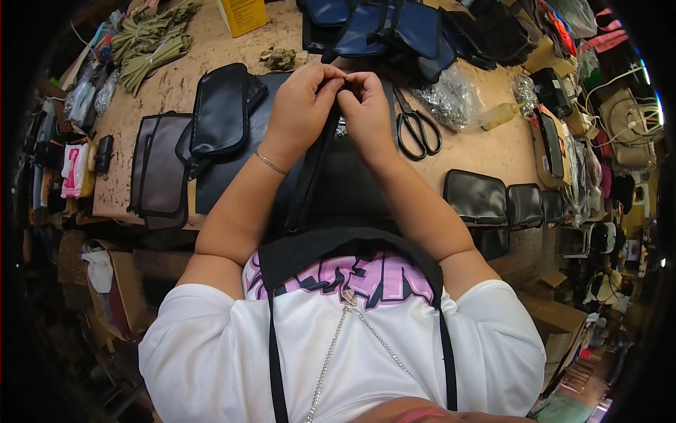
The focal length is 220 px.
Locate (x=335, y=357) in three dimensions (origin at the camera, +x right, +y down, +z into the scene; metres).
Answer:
(-0.007, 0.135, 0.164)

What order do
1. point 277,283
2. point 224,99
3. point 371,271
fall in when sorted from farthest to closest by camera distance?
point 224,99 → point 371,271 → point 277,283

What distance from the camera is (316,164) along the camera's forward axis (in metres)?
0.275

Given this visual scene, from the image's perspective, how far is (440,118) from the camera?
43.9cm

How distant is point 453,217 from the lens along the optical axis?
30.3 cm

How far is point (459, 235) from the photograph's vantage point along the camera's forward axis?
30.2 centimetres

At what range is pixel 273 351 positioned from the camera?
0.151m

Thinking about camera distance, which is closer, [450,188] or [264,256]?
[264,256]

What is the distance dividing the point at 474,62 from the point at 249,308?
0.789 meters

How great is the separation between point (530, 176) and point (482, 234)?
0.986ft

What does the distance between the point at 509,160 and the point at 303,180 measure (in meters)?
0.592

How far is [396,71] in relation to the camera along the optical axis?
1.427ft

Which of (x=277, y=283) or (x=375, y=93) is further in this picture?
(x=375, y=93)

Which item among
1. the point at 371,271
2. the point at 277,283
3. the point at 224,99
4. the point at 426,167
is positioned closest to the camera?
the point at 277,283

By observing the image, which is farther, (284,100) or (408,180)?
(408,180)

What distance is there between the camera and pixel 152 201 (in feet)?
1.008

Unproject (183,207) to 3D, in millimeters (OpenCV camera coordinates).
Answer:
(-336, -2, 364)

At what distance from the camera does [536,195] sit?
492 millimetres

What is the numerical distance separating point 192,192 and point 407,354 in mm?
460

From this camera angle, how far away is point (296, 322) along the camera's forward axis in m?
0.182

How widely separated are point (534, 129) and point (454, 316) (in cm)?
76.4

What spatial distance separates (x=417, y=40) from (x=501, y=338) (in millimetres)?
504

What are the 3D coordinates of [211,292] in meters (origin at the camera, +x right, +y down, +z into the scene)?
(-0.142, 0.090, 0.189)
